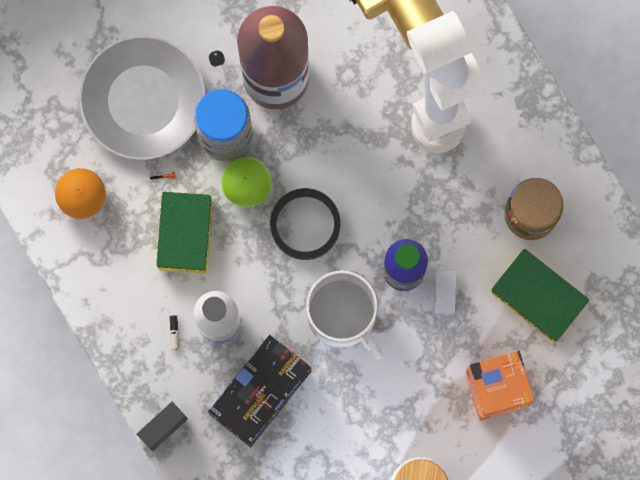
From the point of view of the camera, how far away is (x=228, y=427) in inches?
131.44

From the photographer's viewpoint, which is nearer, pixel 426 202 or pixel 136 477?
pixel 426 202

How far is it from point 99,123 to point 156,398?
1.214 ft

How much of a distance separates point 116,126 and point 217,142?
19.6cm

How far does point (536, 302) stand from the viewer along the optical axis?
11.178ft

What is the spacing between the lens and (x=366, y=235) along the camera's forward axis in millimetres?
3444

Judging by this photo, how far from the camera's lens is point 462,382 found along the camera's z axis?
3.418 metres

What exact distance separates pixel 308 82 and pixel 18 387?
1.057m

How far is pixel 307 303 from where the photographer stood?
334.5cm

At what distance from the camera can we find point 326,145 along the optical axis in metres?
3.460

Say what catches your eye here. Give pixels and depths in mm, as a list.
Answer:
- sponge [184,232]: 3406 mm
- box [162,426]: 3351 mm

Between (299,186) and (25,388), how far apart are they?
39.73 inches

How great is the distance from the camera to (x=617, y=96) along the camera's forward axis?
14.302 feet

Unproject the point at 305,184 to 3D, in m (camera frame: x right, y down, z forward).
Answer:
(-0.019, -0.073, 3.453)

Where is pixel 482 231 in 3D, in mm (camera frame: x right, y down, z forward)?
(214, -11, 3445)

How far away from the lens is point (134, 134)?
3458 mm

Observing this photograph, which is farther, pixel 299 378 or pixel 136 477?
pixel 136 477
